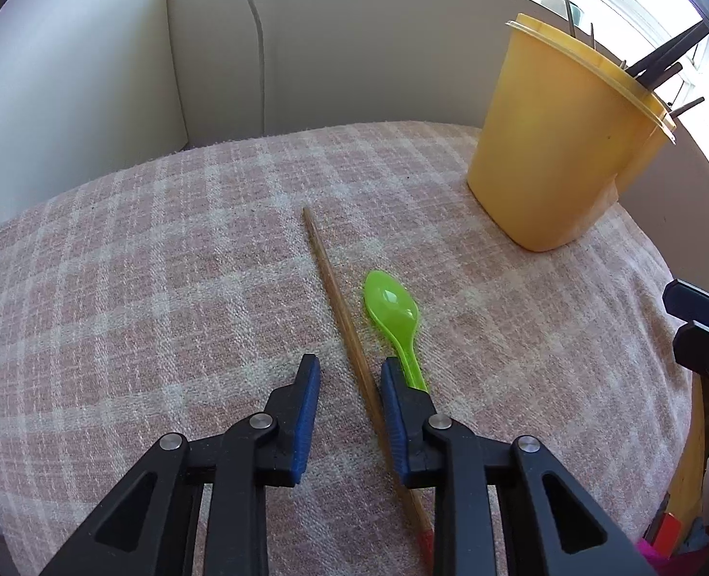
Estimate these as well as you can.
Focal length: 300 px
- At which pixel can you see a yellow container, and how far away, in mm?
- <560, 149>, 108 mm
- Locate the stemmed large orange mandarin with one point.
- Not in frame.
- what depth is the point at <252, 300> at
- 127 mm.
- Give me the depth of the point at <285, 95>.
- 320 mm.
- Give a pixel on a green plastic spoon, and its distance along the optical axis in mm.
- <393, 306>, 131 mm
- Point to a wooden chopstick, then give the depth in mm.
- <342, 318>, 127 mm
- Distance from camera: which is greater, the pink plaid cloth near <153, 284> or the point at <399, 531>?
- The pink plaid cloth near <153, 284>.
